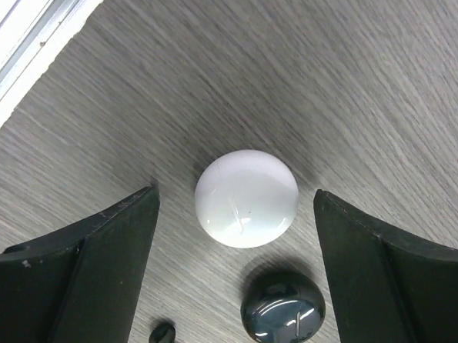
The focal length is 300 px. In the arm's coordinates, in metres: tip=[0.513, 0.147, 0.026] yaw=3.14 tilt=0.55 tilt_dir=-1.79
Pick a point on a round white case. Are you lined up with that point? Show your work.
Round white case: at (245, 198)
Where the gripper would land: (234, 194)
Error right in the picture ≈ 0.002 m
Error up in the picture ≈ 0.007 m
Picture right, in the arm's axes = (cos(yaw), sin(yaw)) = (cos(3.14), sin(3.14)) = (-1.000, 0.002)
Picture up, in the arm's axes = (-sin(yaw), cos(yaw)) = (-0.002, -1.000)
Move = error right × picture right + error up × picture up = 0.002 × (-1.000, 0.002) + 0.007 × (-0.002, -1.000) = (-0.002, -0.007) m
Goal = tip + move = (0.513, 0.147) + (-0.002, -0.007) = (0.511, 0.140) m
Length of the move = √((-0.002)² + (-0.007)²) = 0.007 m
Lined up (within 0.02 m)? 0.007 < 0.02, so yes
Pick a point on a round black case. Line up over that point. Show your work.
Round black case: at (283, 307)
Where the gripper would land: (234, 194)
Error right in the picture ≈ 0.024 m
Error up in the picture ≈ -0.063 m
Picture right, in the arm's axes = (cos(yaw), sin(yaw)) = (cos(3.14), sin(3.14)) = (-1.000, 0.002)
Picture up, in the arm's axes = (-sin(yaw), cos(yaw)) = (-0.002, -1.000)
Move = error right × picture right + error up × picture up = 0.024 × (-1.000, 0.002) + (-0.063) × (-0.002, -1.000) = (-0.024, 0.063) m
Goal = tip + move = (0.513, 0.147) + (-0.024, 0.063) = (0.489, 0.210) m
Length of the move = √((-0.024)² + 0.063²) = 0.067 m
Lined up before moving (within 0.02 m)? 0.067 ≥ 0.02, so no
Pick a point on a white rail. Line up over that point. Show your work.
White rail: at (31, 42)
Where the gripper would land: (234, 194)
Error right in the picture ≈ -0.082 m
Error up in the picture ≈ 0.070 m
Picture right, in the arm's axes = (cos(yaw), sin(yaw)) = (cos(3.14), sin(3.14)) = (-1.000, 0.002)
Picture up, in the arm's axes = (-sin(yaw), cos(yaw)) = (-0.002, -1.000)
Move = error right × picture right + error up × picture up = -0.082 × (-1.000, 0.002) + 0.070 × (-0.002, -1.000) = (0.082, -0.070) m
Goal = tip + move = (0.513, 0.147) + (0.082, -0.070) = (0.595, 0.077) m
Length of the move = √(0.082² + (-0.070)²) = 0.108 m
Lined up before moving (within 0.02 m)? 0.108 ≥ 0.02, so no
